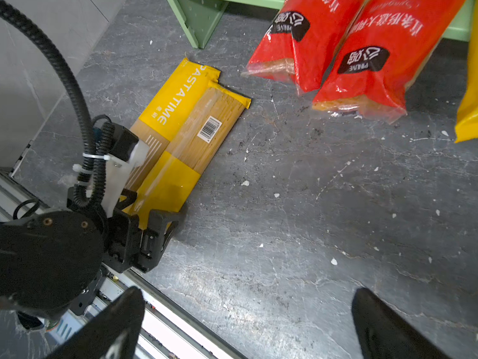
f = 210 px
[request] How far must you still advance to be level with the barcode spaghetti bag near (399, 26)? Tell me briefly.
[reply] Estimated 13.9 cm.
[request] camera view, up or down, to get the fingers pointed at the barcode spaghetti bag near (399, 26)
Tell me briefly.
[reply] Up in the wrist-cam view.
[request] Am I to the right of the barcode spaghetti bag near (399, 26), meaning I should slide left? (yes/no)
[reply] No
